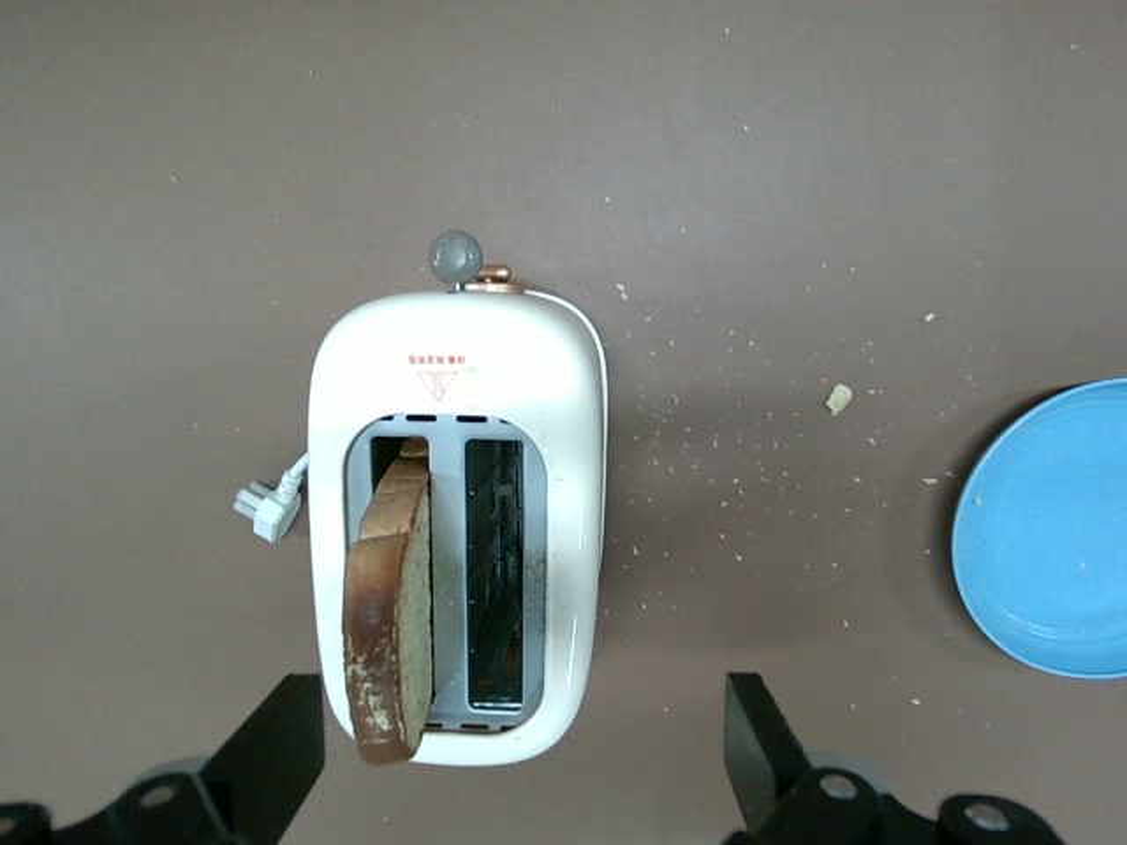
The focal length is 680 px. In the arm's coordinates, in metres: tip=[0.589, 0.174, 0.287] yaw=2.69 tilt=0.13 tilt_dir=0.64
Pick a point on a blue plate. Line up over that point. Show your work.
Blue plate: pixel (1039, 544)
Going straight down, the gripper lands at: (564, 510)
Error right in the image ≈ 0.304 m
Error up in the image ≈ -0.078 m
Image right, in the arm's axes = (cos(yaw), sin(yaw)) = (cos(2.69), sin(2.69)) = (-0.900, 0.436)
Image up, in the arm's axes = (-sin(yaw), cos(yaw)) = (-0.436, -0.900)
Move = error right × image right + error up × image up = 0.304 × (-0.900, 0.436) + (-0.078) × (-0.436, -0.900) = (-0.240, 0.203) m
Goal = tip + move = (0.589, 0.174) + (-0.240, 0.203) = (0.349, 0.377) m
Length of the move = √((-0.240)² + 0.203²) = 0.314 m
Lined up to begin with (within 0.02 m)? 0.314 ≥ 0.02, so no
